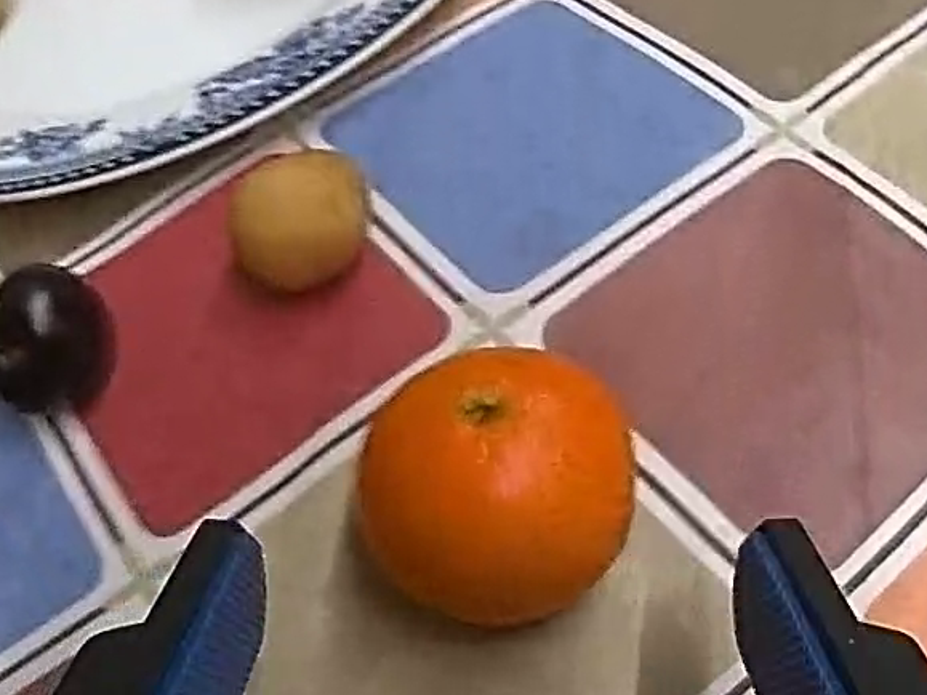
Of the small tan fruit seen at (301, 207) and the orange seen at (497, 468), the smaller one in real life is the small tan fruit.
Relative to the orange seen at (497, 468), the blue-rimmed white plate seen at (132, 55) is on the left in the image.
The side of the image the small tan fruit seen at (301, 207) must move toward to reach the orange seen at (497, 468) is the right.
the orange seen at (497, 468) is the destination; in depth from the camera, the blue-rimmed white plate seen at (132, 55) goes closer
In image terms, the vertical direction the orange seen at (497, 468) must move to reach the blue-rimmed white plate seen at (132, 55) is up.
